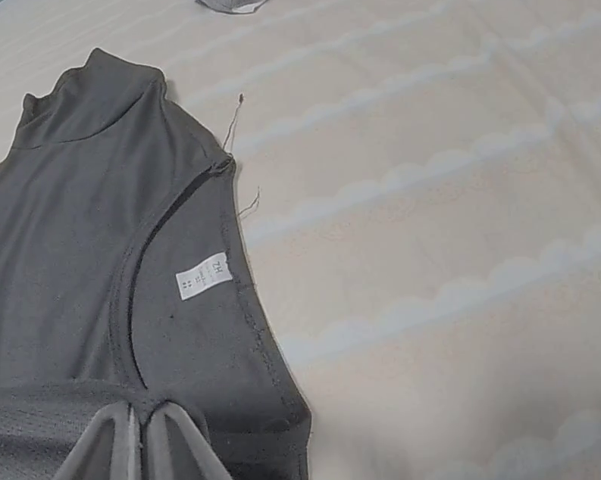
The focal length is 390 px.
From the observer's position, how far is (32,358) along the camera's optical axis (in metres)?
0.20

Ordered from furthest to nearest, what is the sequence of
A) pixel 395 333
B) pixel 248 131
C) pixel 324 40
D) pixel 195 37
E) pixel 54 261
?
pixel 195 37, pixel 324 40, pixel 248 131, pixel 54 261, pixel 395 333

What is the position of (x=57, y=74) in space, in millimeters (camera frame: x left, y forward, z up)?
(305, 419, 223)

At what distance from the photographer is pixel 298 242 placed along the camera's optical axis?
23.1 centimetres

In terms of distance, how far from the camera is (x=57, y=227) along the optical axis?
0.26m

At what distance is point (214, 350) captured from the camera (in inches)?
7.79

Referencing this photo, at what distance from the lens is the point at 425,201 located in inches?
9.15

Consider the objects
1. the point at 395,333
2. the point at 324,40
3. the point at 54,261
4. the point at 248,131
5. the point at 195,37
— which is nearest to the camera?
the point at 395,333

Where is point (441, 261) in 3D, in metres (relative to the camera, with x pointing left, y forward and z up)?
(-0.072, 0.211, -0.011)

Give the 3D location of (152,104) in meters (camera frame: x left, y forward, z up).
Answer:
(0.125, 0.319, 0.122)

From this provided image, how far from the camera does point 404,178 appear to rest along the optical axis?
0.797 feet

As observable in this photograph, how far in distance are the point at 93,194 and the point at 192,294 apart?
0.13m

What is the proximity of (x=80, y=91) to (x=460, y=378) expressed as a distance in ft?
1.35

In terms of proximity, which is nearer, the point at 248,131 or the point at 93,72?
the point at 248,131

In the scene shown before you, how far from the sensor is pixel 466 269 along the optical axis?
0.21 meters

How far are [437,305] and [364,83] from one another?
0.17 meters

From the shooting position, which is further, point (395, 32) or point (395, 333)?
point (395, 32)

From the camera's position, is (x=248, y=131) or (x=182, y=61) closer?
(x=248, y=131)

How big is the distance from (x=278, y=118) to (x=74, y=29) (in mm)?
474

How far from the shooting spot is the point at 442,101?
27.1 centimetres

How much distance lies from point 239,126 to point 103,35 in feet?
1.10

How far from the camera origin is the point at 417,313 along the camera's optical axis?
7.83 inches
